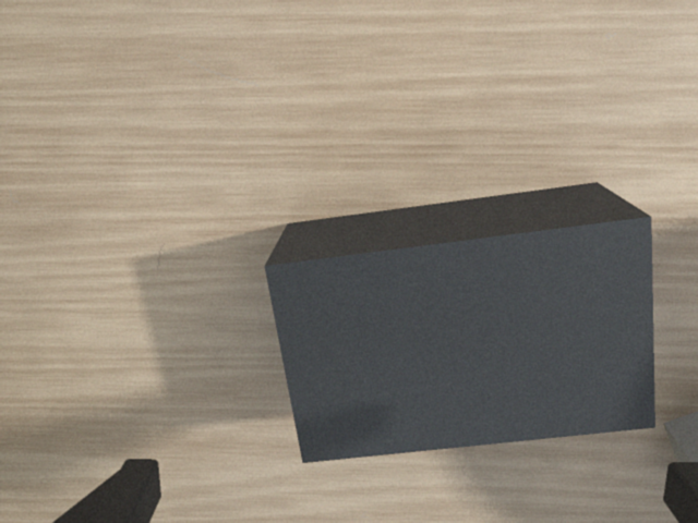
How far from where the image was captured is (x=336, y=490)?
230mm

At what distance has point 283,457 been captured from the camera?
0.746 ft

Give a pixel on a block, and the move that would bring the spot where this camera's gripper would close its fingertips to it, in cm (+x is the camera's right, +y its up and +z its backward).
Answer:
(467, 323), offset (1.8, 2.4, -4.5)

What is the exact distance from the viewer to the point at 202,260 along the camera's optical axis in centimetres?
20.8

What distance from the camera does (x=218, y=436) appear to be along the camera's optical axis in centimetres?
22.6

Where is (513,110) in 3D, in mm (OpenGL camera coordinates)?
(46, 42, -190)

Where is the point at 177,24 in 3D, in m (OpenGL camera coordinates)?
(-0.047, 0.065, -0.188)

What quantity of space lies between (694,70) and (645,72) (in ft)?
0.04

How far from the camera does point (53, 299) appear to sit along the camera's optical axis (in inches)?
8.43

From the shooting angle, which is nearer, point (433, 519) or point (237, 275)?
point (237, 275)

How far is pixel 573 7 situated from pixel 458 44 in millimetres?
31

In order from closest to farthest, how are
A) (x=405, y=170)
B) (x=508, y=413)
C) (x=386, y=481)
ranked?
(x=508, y=413) → (x=405, y=170) → (x=386, y=481)

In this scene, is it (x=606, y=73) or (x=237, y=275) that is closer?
(x=606, y=73)

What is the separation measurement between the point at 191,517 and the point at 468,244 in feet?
0.48

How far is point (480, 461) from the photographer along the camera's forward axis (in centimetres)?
22.4

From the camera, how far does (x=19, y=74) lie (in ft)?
0.64

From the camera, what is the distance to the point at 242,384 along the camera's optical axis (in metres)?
0.22

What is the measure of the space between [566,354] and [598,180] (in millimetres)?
57
